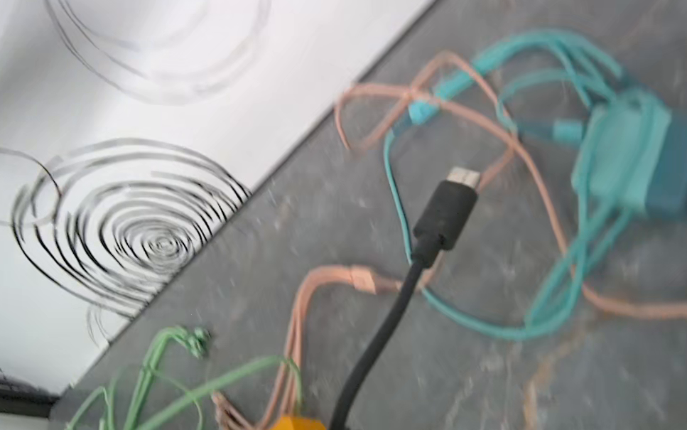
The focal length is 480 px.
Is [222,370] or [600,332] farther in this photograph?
[222,370]

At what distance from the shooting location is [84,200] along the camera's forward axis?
1.845 ft

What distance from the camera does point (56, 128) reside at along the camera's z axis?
1.598ft

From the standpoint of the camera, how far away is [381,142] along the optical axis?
1.305ft

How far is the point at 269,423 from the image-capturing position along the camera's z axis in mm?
378

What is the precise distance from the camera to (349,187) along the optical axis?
407 millimetres

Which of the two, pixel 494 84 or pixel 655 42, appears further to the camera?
pixel 494 84

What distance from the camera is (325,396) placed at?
347 millimetres

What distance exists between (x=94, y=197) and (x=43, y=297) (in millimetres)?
217

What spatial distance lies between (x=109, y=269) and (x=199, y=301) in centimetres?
20.2

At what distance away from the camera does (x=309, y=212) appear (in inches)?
17.24

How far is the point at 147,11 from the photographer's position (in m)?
0.414

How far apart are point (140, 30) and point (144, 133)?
0.115m

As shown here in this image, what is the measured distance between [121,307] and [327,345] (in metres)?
0.474

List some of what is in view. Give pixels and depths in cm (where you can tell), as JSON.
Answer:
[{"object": "black cable", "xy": [381, 340]}, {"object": "teal charger", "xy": [636, 162], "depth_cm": 21.5}]

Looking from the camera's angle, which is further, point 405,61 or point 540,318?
point 405,61

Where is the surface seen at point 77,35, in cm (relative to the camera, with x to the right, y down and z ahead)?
(-24.4, -15.4, 42.0)

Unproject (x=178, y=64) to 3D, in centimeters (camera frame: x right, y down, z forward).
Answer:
(-16.3, -13.9, 45.5)
